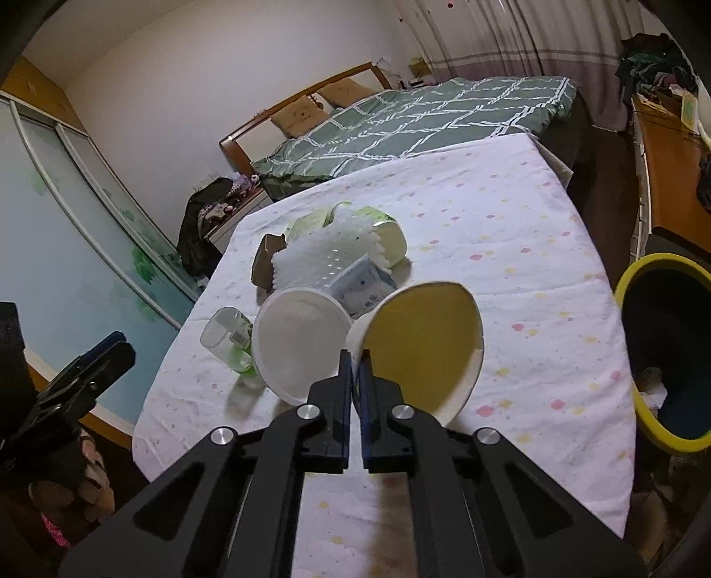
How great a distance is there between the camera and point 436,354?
0.474 ft

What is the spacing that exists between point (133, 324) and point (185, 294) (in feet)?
3.239

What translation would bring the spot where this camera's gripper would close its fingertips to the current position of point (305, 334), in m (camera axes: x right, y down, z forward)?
(-0.034, -0.006, 0.058)

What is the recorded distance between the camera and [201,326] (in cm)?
40.6

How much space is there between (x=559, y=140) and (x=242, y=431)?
57.92 inches

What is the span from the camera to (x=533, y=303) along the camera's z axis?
7.23 inches

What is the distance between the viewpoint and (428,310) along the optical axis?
13.9cm

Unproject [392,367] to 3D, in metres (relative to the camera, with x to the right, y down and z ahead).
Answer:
(0.021, 0.042, 0.144)

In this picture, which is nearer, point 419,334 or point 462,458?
point 462,458

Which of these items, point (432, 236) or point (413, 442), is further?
point (432, 236)

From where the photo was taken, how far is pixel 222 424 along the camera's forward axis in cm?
24.2

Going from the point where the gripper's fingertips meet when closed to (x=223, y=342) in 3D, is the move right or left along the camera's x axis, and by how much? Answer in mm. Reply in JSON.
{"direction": "left", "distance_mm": 117}

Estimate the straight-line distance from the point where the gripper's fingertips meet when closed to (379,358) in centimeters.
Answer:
1.8

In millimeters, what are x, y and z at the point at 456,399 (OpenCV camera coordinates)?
(57, 61, 136)

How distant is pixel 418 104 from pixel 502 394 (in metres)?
2.011

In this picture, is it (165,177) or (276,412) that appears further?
(165,177)

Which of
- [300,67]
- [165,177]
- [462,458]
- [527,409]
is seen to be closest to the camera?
[462,458]

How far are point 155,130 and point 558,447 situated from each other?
2771mm

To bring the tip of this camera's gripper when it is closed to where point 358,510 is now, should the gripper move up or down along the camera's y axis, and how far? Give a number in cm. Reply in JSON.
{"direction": "down", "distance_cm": 11.2}

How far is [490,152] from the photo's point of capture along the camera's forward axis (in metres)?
0.333

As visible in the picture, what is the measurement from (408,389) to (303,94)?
110.57 inches

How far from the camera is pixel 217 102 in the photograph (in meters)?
1.780

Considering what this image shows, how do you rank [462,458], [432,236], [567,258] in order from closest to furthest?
[462,458]
[567,258]
[432,236]

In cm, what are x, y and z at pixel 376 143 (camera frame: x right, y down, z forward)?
(12.1, -75.2, 125.8)

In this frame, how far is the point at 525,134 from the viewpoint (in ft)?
1.044

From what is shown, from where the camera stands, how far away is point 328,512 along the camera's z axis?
0.146 metres

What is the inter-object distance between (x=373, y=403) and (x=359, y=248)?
17.5 cm
